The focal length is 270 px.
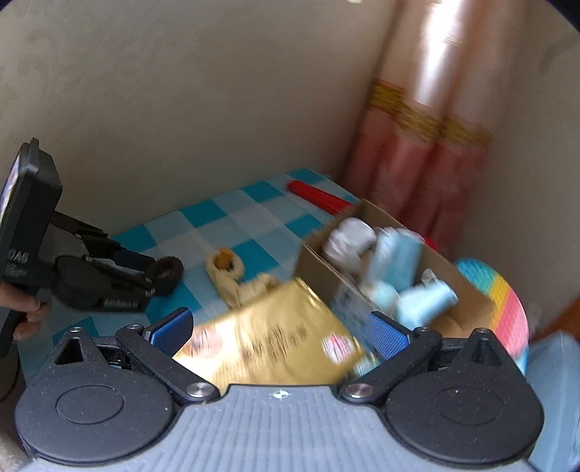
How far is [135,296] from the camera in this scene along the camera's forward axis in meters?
0.184

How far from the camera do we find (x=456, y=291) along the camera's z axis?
11.43 inches

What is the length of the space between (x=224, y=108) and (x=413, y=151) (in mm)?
341

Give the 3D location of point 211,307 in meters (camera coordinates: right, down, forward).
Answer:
(-0.075, 0.061, 0.274)

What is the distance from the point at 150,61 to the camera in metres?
0.208

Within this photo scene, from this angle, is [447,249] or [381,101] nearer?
[381,101]

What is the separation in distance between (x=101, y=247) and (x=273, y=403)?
9.79 inches

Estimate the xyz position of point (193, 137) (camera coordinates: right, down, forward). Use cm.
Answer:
(-11.6, -14.7, 31.8)

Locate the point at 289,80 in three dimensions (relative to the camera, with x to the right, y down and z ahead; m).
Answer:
(0.012, -0.261, 0.359)

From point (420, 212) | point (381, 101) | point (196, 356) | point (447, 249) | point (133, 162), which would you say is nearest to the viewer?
point (196, 356)

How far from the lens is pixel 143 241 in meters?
0.319

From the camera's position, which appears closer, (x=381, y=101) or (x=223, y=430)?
(x=223, y=430)

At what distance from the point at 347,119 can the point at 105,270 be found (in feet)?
1.784

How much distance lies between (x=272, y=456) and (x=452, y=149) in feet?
1.980

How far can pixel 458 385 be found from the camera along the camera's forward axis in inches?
1.92

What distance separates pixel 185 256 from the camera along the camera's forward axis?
0.317 metres

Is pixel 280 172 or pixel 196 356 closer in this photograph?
pixel 196 356

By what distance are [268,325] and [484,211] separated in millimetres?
1029

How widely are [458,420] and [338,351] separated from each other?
16.8 centimetres

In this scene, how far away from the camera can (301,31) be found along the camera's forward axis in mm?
299

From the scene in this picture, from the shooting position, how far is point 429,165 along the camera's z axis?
0.502 meters

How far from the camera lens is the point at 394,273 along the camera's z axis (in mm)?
297

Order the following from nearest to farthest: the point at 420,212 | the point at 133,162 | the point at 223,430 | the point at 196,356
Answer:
1. the point at 223,430
2. the point at 196,356
3. the point at 133,162
4. the point at 420,212
